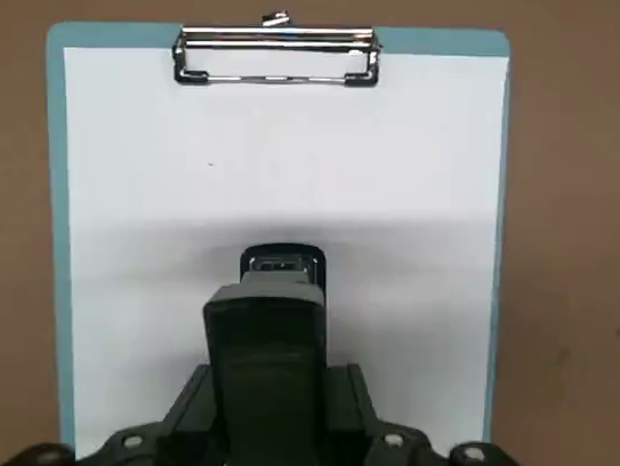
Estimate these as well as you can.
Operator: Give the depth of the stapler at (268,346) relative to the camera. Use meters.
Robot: 0.110 m
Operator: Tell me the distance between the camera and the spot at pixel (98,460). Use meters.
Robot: 0.094 m
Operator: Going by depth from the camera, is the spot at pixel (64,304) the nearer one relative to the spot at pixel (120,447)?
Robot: no
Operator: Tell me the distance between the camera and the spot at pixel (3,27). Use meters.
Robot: 0.212 m
